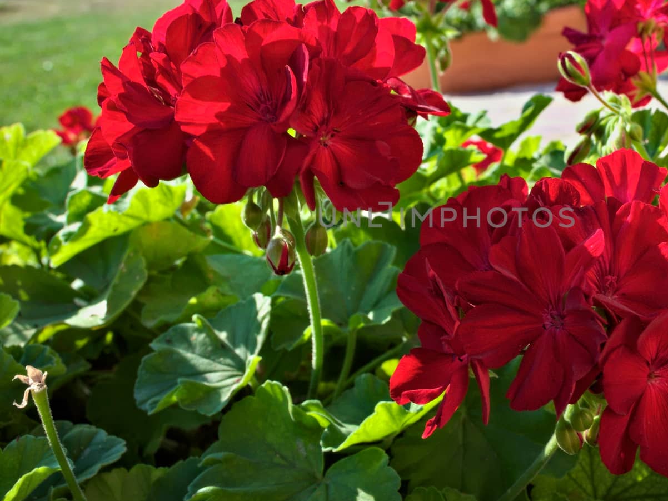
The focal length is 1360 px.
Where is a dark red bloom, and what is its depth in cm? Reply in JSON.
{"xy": [536, 316], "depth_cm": 36.5}
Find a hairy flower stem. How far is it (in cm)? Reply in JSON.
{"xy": [313, 303], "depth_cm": 44.4}
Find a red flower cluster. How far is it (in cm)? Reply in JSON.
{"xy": [263, 100], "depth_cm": 38.8}
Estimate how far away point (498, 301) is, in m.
0.365
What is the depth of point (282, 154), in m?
0.384
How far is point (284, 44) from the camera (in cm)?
38.5
